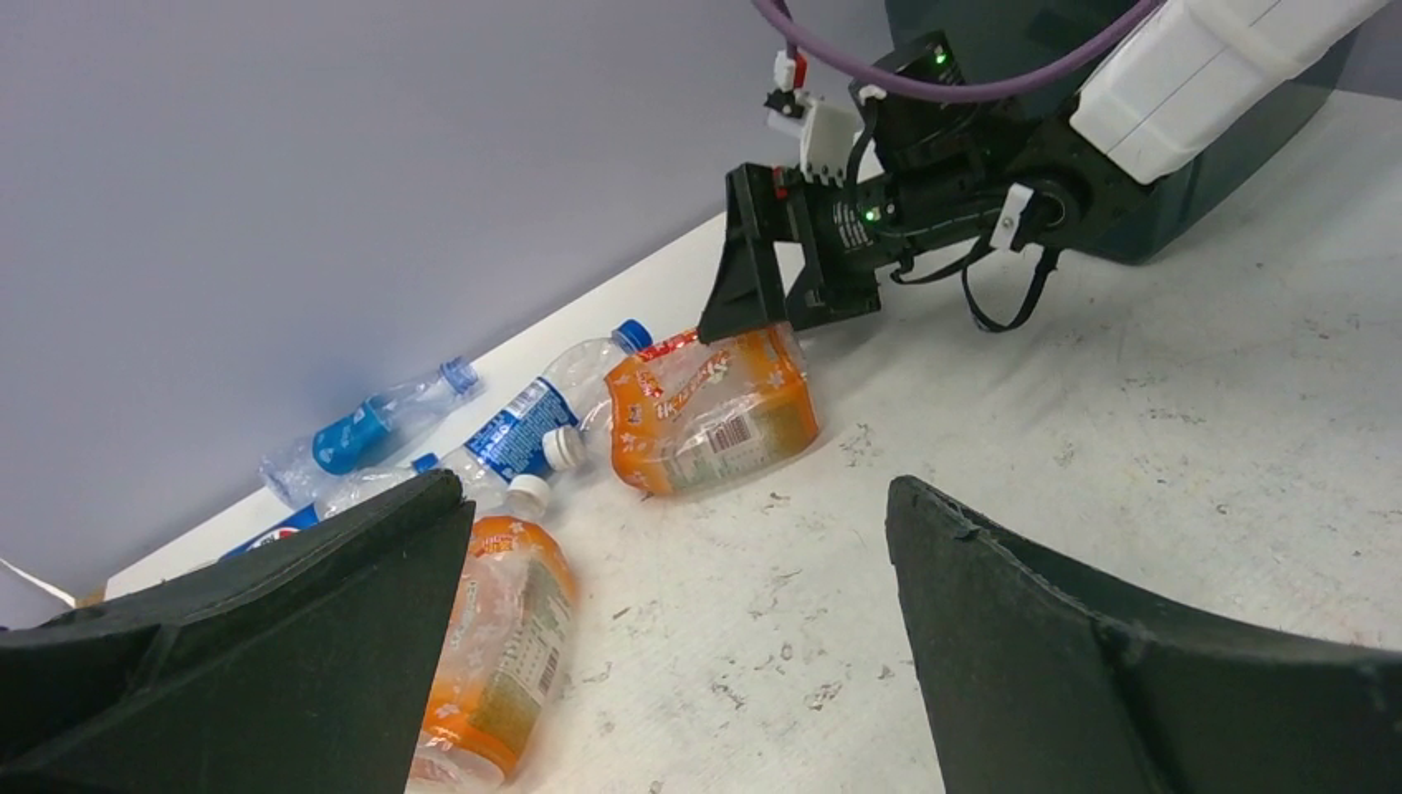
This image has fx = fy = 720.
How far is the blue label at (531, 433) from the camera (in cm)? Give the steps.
Actual span ~ 7.4 cm
Edge pixels: (495, 470), (565, 400)
Span in pixels = sqrt((565 - 495)**2 + (470 - 400)**2) = 99 px
Distance from the camera = focal length * actual span / span in pixels = 720 * 7.4 / 99 = 53.8 cm
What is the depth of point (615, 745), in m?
0.398
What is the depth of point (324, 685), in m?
0.093
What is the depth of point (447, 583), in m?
0.136
